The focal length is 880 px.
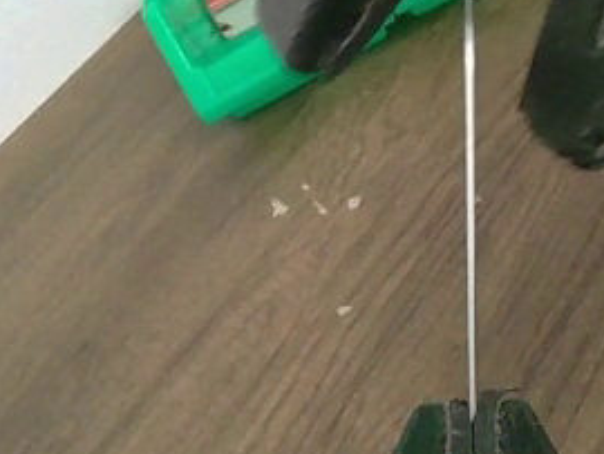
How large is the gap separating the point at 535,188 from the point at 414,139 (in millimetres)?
82

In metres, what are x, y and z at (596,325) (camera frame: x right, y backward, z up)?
(0.109, -0.319, -0.037)

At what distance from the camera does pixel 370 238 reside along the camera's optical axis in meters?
0.41

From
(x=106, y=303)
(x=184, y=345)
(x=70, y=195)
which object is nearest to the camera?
(x=184, y=345)

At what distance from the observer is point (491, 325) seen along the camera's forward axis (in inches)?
13.55

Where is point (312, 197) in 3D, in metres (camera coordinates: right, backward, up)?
(0.006, -0.449, 0.015)

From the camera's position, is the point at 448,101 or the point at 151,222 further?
the point at 151,222

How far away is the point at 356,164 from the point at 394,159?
0.02 m

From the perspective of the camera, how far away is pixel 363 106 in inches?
18.71

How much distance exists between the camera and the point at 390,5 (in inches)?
3.25

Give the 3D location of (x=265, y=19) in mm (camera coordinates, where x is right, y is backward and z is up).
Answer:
(-4, -93, 22)

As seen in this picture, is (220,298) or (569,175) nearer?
(569,175)

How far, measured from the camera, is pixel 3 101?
657 millimetres

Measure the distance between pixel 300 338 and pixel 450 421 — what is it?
1.013ft

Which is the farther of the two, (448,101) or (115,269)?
(115,269)

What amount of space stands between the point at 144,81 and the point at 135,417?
0.27m

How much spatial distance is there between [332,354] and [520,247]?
9.1 centimetres

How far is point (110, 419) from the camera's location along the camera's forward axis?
424 mm

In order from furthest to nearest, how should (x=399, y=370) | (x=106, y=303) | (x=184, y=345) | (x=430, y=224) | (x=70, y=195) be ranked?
(x=70, y=195), (x=106, y=303), (x=184, y=345), (x=430, y=224), (x=399, y=370)

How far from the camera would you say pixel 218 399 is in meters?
0.40

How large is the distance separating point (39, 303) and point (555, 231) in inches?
11.44

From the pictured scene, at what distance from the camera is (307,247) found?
1.405ft

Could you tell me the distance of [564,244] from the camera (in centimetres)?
34.9
